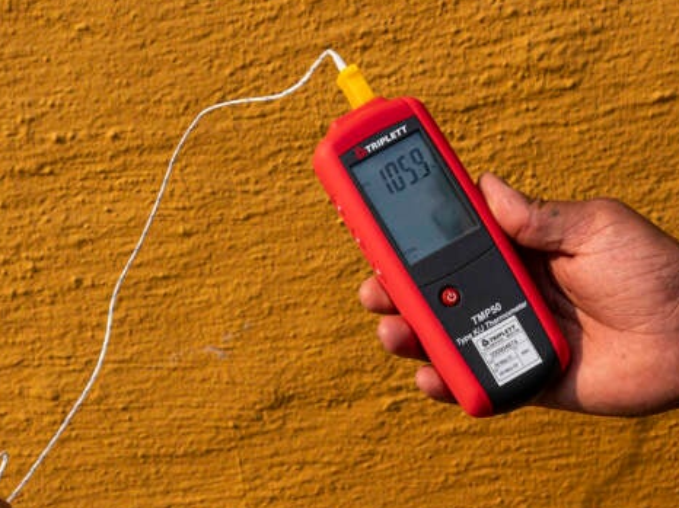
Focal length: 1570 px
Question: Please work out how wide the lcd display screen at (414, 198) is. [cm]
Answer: Around 3 centimeters

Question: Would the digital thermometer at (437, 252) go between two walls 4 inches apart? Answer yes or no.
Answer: Yes

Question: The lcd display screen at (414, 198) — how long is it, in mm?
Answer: Around 47 millimeters

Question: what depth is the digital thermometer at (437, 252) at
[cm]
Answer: Around 63 centimeters

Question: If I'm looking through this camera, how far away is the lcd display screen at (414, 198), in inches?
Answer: Around 25 inches

